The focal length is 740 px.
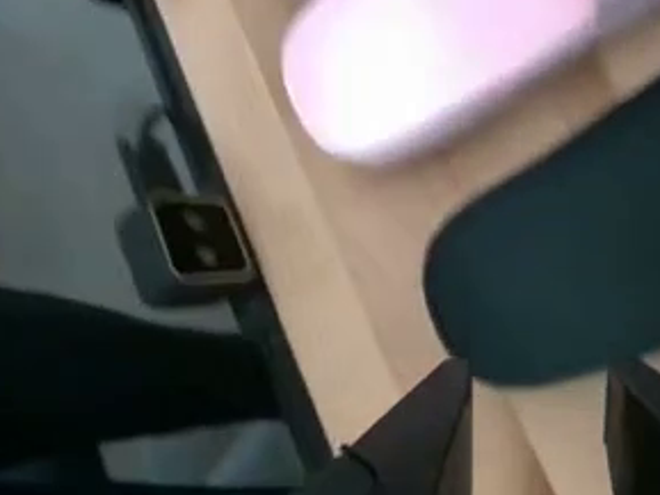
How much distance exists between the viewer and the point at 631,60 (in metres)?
0.259

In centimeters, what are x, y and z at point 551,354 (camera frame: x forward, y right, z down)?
(24.6, 7.7, 3.7)

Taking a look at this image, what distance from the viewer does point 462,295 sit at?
0.872ft

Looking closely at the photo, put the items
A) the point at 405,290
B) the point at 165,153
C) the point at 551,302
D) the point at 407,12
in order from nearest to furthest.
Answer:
the point at 551,302 < the point at 407,12 < the point at 405,290 < the point at 165,153

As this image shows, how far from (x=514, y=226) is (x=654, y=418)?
185 millimetres

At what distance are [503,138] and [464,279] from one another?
2.55 inches

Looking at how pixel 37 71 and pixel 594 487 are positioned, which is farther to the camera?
pixel 37 71

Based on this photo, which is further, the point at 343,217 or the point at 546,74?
the point at 343,217

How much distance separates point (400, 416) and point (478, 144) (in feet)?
0.758

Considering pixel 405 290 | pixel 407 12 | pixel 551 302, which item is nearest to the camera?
pixel 551 302

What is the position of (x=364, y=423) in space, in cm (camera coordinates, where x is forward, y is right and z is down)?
(33.1, 1.7, 7.9)

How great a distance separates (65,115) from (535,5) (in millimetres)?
1700

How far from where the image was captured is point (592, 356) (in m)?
0.238

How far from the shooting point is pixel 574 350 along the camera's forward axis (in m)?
0.242

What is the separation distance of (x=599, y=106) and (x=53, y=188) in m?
1.720

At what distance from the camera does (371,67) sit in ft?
0.957

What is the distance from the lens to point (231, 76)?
0.382m

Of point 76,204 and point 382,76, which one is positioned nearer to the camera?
point 382,76

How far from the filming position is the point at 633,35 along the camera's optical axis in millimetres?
259

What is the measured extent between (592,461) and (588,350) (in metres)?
0.056

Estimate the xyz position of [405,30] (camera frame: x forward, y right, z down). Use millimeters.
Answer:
(284, 30, -84)

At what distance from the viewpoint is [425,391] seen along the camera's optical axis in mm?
90

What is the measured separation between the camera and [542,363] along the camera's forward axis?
0.814 ft
